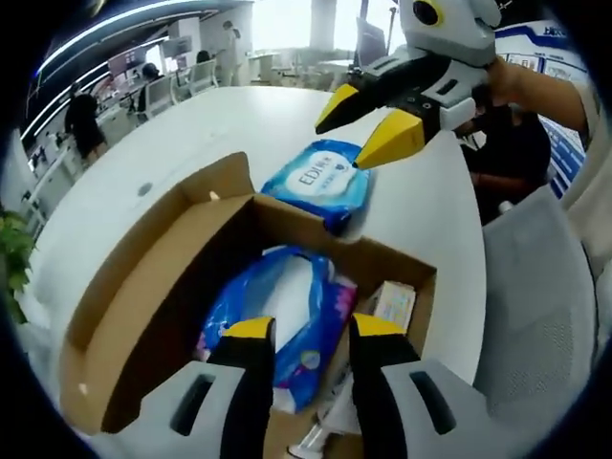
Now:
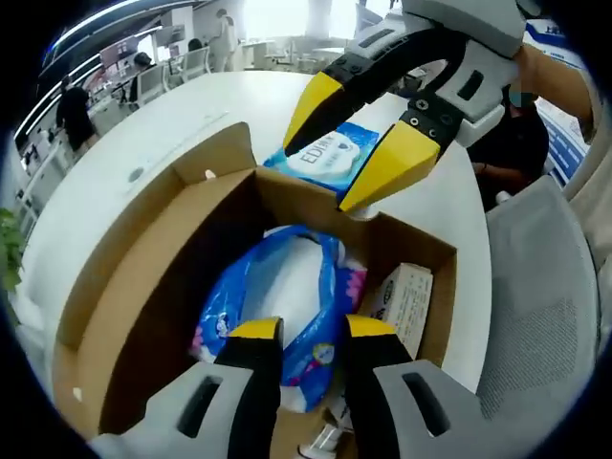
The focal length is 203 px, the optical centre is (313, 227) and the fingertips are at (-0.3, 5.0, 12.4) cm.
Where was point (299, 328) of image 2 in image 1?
[290, 334]
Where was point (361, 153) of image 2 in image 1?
[357, 173]
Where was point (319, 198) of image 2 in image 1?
[311, 223]
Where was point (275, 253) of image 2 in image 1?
[272, 270]
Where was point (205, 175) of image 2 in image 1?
[209, 196]
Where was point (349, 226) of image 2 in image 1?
[337, 248]
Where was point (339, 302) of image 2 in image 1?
[327, 315]
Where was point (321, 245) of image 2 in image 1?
[312, 263]
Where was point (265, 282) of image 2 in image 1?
[262, 295]
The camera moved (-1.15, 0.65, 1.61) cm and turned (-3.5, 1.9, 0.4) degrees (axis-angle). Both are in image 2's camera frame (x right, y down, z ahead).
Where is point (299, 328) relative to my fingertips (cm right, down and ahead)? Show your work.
Match in image 1: (290, 334)
Lens distortion: too large to triangulate
Depth by eye ≈ 11.4 cm
Right of the camera ≈ -0.9 cm
Down from the camera ≈ 6.2 cm
Offset = (right, down, depth) - fingertips = (-0.9, 6.2, 11.4) - (-0.3, 5.0, 12.4) = (-0.6, 1.2, -1.0) cm
Would the fingertips close on that exact spot? maybe
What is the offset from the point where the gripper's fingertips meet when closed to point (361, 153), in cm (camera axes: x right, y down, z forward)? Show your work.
Match in image 1: (357, 173)
Lens distortion: too large to triangulate
Depth by eye ≈ 24.7 cm
Right of the camera ≈ 6.3 cm
Down from the camera ≈ -9.7 cm
Offset = (right, down, depth) - fingertips = (6.3, -9.7, 24.7) - (-0.3, 5.0, 12.4) = (6.6, -14.7, 12.3) cm
Would the fingertips close on that exact spot? no
